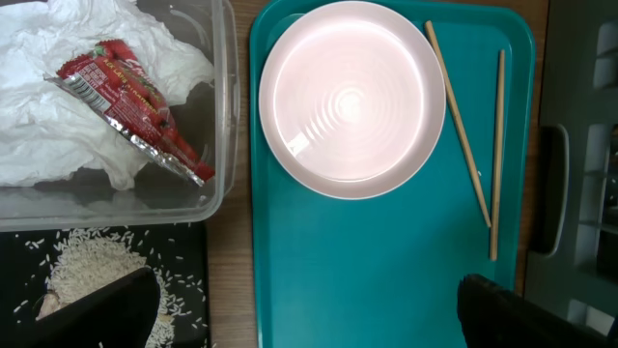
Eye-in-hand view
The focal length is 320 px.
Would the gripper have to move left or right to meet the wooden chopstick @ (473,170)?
right
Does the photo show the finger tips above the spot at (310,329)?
yes
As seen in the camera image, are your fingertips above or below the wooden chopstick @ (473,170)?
below
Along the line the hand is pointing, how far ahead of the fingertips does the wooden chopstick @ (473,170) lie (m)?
0.247
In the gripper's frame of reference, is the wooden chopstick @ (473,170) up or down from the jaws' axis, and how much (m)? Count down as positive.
0.078
